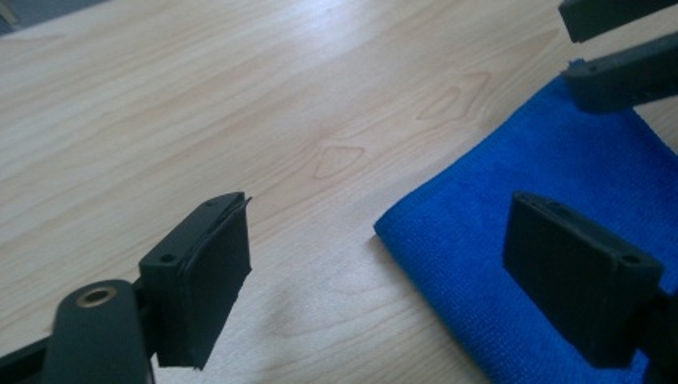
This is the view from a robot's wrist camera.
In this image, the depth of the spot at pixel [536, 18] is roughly 0.24 m.
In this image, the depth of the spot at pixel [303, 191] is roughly 0.17 m.
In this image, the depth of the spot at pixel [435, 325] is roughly 0.15 m.
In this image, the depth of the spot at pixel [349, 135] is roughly 0.19 m.
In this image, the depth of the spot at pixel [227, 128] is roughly 0.19 m.
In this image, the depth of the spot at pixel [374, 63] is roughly 0.21 m.
